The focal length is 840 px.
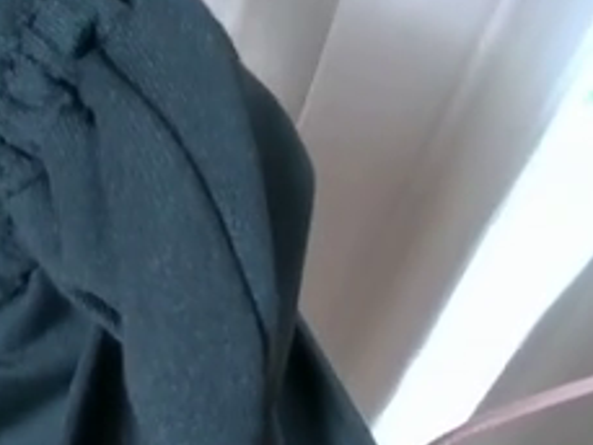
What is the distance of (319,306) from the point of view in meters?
1.043

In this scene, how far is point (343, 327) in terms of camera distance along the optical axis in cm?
102.5

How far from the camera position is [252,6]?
3.339ft

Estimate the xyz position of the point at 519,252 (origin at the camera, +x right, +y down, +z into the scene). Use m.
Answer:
(0.195, 0.029, 0.807)

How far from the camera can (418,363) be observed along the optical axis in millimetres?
935

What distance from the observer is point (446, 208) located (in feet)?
2.826

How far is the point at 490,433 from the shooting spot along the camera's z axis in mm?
876

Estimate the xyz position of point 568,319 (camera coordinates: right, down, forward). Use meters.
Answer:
(0.230, 0.087, 0.777)

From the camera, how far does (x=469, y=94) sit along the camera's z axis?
32.02 inches

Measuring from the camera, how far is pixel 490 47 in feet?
2.580

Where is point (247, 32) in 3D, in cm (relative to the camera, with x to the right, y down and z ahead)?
(-6.4, -22.5, 103.2)

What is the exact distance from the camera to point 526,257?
0.800m
